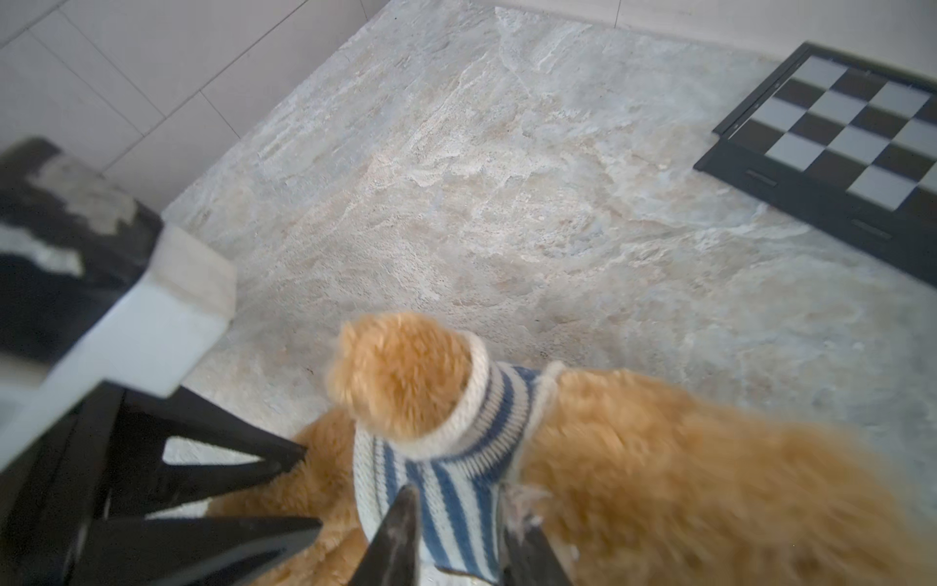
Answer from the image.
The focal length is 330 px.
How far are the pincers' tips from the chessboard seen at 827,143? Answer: ~368 mm
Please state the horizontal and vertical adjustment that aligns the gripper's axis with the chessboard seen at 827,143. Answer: 288 mm to the right / 85 mm up
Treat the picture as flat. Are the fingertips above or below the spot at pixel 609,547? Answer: above
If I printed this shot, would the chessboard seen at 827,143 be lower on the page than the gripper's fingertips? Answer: no
